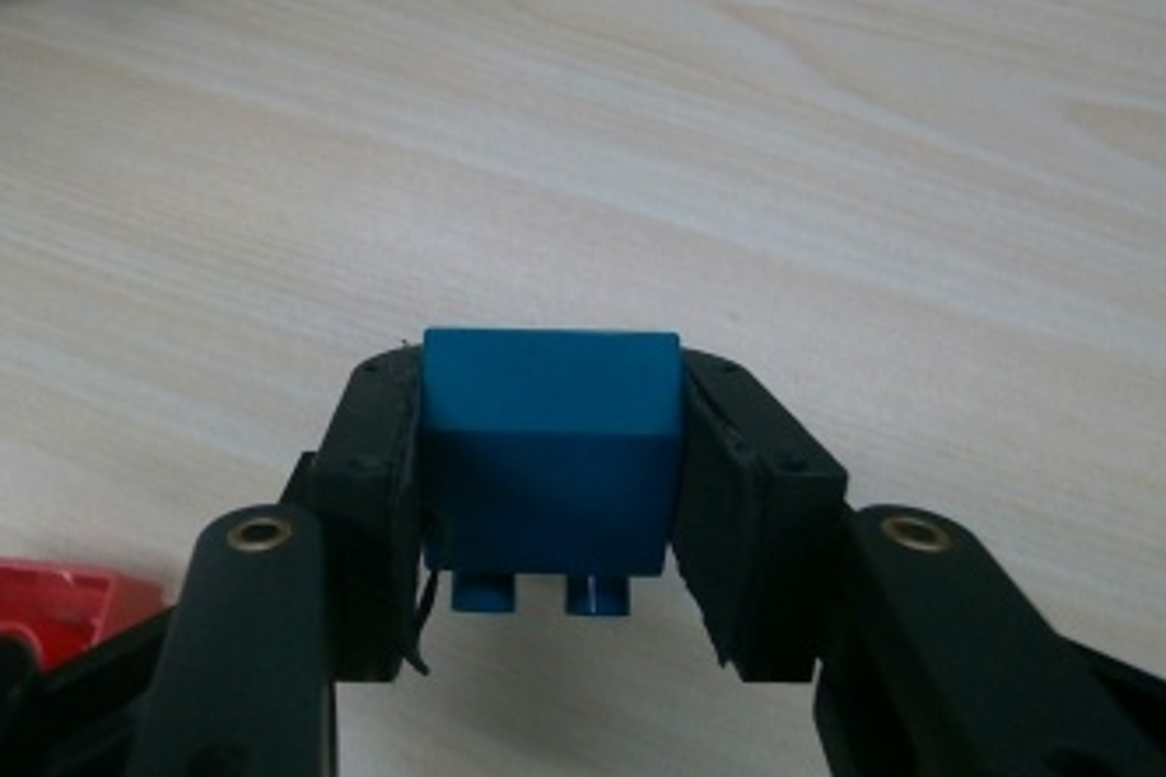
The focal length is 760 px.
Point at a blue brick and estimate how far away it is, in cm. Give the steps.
Pixel: (544, 439)
Edges: (551, 330), (551, 572)
Size in the image = 572 − 330 = 242 px
Physical size ≈ 3.1 cm
Distance from the camera = focal length × physical size ÷ size in the image = 760 × 3.1 ÷ 242 = 9.7 cm
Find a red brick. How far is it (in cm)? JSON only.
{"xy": [15, 607], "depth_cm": 12.9}
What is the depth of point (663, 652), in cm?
13.7
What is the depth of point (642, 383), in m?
0.094
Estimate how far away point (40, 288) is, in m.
0.167
